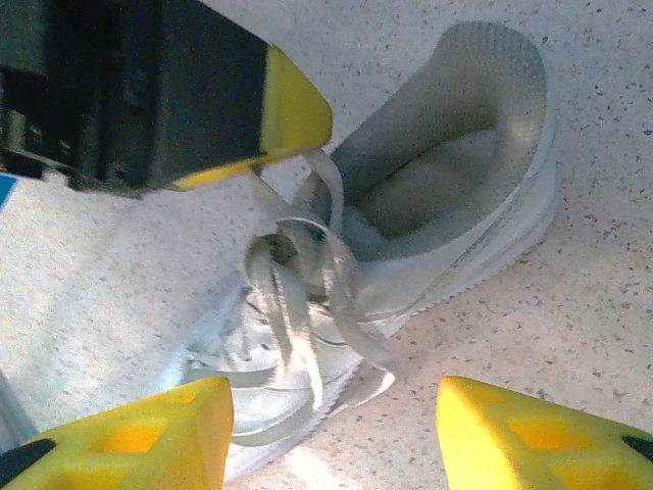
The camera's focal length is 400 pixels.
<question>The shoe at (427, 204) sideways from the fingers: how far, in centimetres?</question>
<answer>right 5.2 centimetres</answer>
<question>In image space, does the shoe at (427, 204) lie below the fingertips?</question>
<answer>no</answer>
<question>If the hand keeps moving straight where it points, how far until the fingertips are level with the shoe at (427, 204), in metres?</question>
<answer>0.137 metres</answer>
